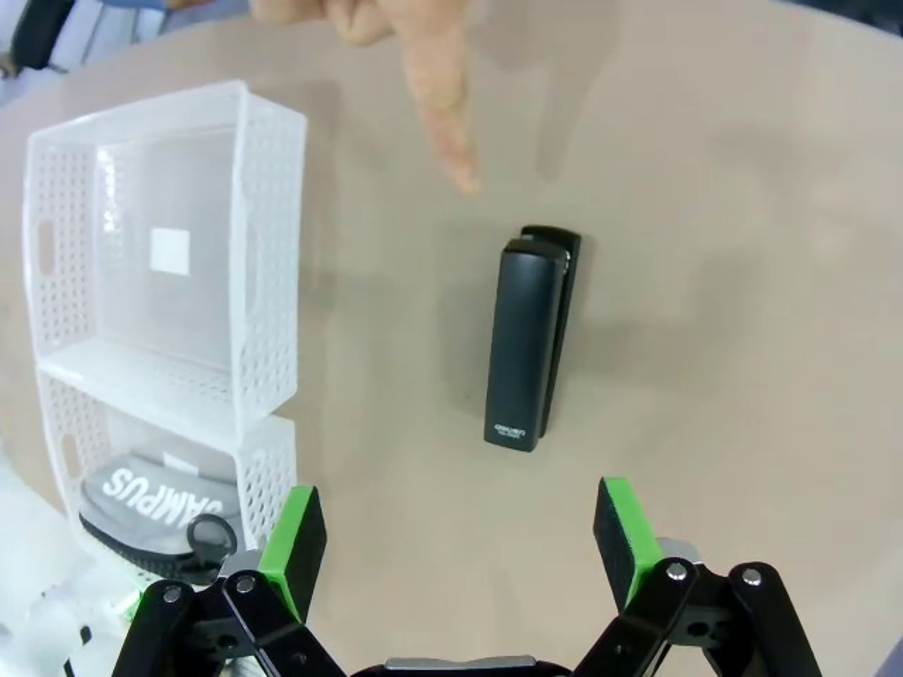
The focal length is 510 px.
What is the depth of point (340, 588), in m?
0.395
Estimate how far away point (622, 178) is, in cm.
25.2
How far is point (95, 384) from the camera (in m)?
0.339
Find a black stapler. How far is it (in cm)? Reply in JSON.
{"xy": [538, 268], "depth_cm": 22.7}
